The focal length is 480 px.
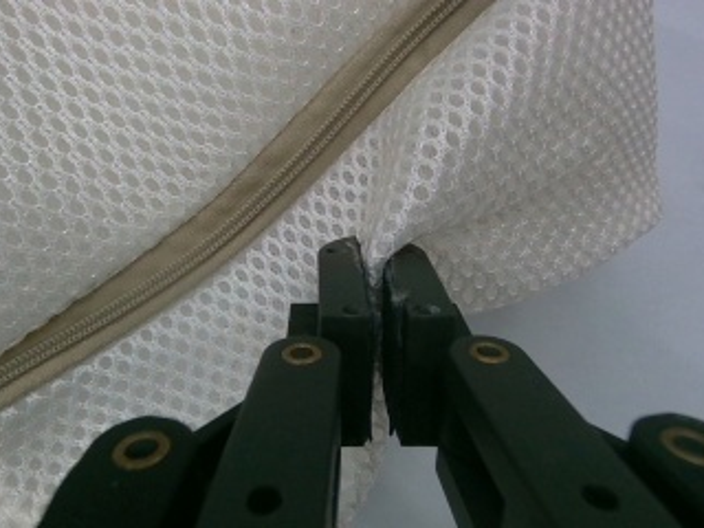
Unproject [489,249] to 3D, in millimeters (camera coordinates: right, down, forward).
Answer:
(35, -4, 123)

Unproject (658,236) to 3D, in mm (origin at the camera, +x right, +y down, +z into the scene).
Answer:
(112, -10, 177)

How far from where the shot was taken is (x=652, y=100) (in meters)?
0.125

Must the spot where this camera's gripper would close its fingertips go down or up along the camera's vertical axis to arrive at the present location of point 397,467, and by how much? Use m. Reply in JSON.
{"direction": "down", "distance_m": 0.061}

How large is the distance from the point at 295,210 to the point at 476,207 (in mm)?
51

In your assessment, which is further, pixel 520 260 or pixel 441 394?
pixel 520 260

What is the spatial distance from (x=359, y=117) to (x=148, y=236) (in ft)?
0.239

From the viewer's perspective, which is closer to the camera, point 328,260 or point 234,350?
point 328,260

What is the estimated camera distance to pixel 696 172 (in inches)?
7.26

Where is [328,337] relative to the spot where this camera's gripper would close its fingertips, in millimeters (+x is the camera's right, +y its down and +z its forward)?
(-10, 6, -34)

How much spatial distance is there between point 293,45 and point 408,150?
57 millimetres

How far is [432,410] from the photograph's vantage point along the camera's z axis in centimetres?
8.1

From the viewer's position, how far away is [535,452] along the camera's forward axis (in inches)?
2.08

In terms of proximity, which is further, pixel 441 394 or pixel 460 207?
pixel 460 207

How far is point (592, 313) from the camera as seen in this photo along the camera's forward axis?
0.556 ft

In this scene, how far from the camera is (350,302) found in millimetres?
82

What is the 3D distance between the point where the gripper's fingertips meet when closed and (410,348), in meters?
0.035

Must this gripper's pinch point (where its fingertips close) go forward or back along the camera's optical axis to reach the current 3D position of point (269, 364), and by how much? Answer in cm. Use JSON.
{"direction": "back", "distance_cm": 4.4}

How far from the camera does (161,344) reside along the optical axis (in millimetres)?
135

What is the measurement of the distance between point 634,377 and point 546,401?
0.398ft

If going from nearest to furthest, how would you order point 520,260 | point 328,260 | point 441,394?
point 441,394
point 328,260
point 520,260

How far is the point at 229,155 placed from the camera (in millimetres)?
144

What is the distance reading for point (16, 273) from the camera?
0.128m

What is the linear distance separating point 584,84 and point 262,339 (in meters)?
0.102

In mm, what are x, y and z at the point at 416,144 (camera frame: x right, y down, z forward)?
(13, -24, 97)

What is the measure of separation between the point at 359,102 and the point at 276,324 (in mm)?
66

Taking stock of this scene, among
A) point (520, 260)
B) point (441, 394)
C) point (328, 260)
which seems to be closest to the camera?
point (441, 394)
